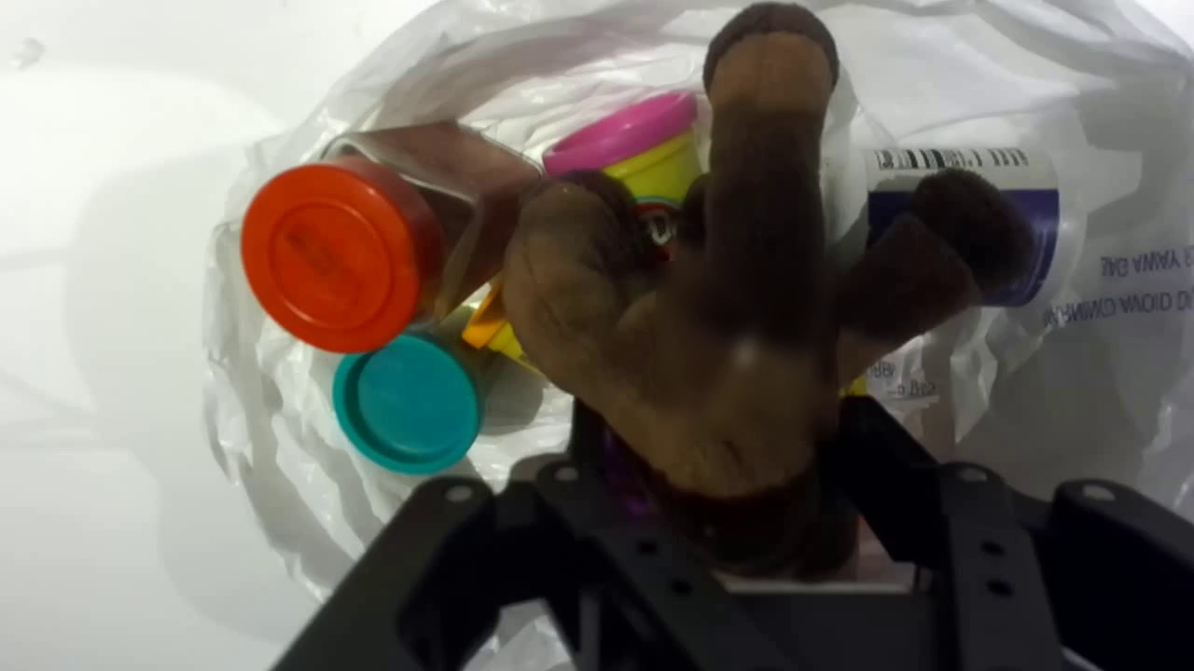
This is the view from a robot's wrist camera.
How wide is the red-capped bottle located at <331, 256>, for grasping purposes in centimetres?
5
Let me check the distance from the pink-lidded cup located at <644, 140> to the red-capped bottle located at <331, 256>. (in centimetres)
9
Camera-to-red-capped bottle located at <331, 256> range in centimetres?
15
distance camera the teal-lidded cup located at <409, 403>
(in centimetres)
22
